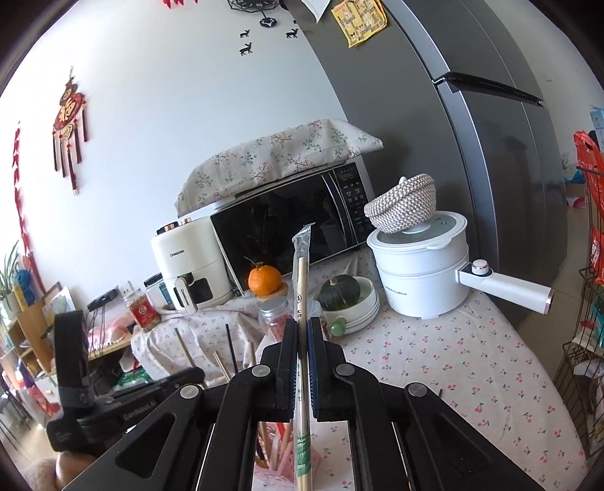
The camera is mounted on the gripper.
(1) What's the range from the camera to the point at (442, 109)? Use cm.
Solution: 39.6 cm
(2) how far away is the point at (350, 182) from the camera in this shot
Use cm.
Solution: 63.4 cm
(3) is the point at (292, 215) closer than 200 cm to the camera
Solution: yes
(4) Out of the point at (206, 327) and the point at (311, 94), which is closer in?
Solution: the point at (206, 327)
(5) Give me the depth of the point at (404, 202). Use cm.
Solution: 41.2 cm
